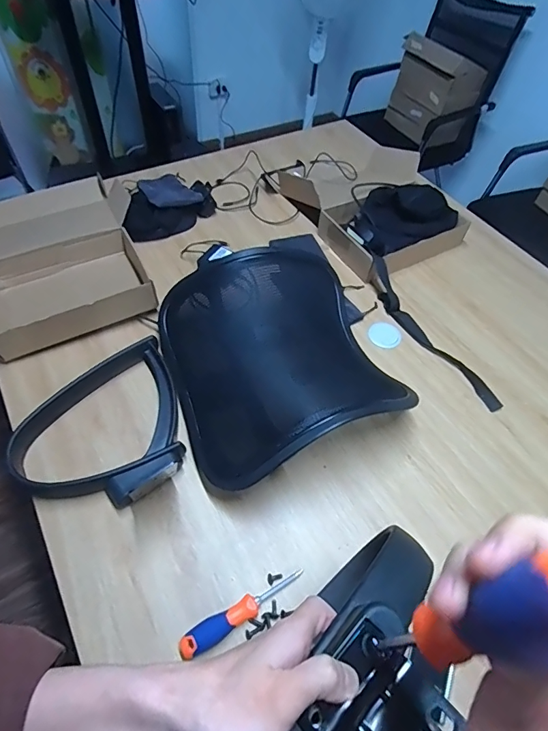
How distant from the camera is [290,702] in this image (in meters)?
0.24

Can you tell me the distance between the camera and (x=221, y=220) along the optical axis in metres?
1.12

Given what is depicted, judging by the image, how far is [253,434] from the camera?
0.74 meters

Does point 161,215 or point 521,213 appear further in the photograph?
point 521,213

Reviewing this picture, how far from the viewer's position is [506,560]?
0.15 m

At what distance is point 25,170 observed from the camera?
2066mm

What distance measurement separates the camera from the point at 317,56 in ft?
7.32

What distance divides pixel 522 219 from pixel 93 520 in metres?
2.03

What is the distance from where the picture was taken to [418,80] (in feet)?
6.51

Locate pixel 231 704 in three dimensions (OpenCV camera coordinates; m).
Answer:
(-0.024, 0.192, 0.240)

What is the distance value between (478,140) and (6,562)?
2.68 metres

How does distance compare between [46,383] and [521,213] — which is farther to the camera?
[521,213]

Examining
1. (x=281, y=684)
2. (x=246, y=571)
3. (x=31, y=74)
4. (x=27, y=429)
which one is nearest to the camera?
(x=281, y=684)

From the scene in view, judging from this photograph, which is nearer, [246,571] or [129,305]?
[246,571]

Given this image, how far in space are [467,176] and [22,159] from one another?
225.4cm

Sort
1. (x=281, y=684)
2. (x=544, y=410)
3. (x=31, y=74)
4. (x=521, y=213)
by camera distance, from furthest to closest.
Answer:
1. (x=31, y=74)
2. (x=521, y=213)
3. (x=544, y=410)
4. (x=281, y=684)

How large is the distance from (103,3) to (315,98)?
1143 mm

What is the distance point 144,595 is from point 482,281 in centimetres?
94.8

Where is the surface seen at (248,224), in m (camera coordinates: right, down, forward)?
(-0.068, -0.378, 1.132)

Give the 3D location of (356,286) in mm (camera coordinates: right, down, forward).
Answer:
(190, -183, 978)

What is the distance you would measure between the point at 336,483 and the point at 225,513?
18.7cm

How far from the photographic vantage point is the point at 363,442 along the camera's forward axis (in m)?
0.74

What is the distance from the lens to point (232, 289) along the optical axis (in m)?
0.84
